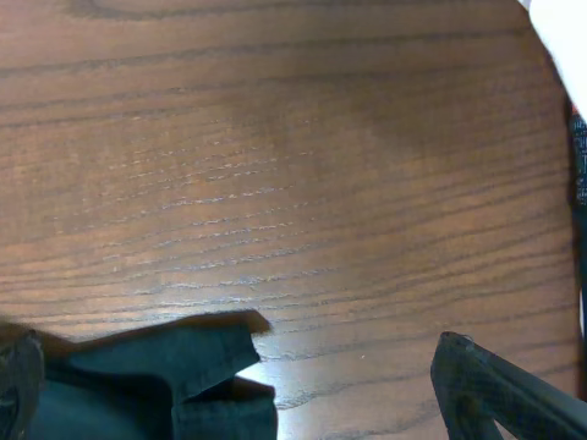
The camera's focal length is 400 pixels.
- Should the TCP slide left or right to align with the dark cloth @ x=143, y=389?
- Left
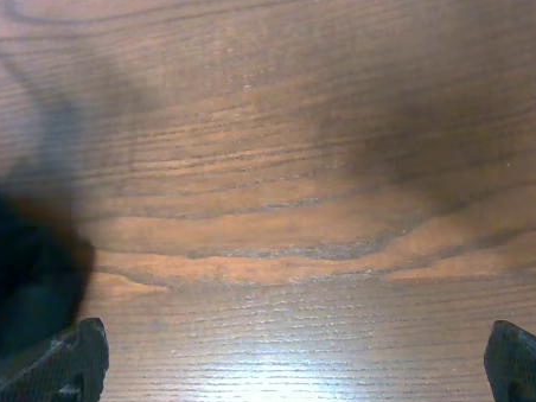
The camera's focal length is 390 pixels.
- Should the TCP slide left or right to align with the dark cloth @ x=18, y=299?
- Left
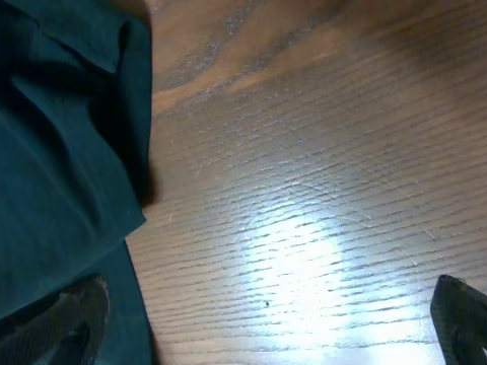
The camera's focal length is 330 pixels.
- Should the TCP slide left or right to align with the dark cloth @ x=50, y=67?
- Left
